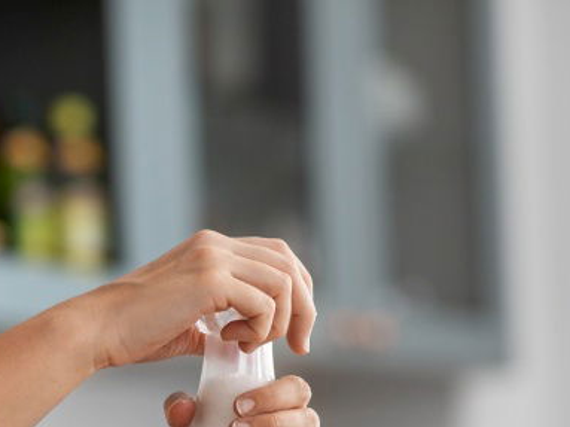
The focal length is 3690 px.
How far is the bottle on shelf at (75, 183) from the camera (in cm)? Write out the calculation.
Opposite edges: (72, 93), (86, 273)
Real span ≈ 22.0 cm
Span in pixels = √((86 − 72)² + (273 − 93)²) = 181 px
Depth = focal length × real span / span in pixels = 3690 × 22.0 / 181 = 448.5 cm
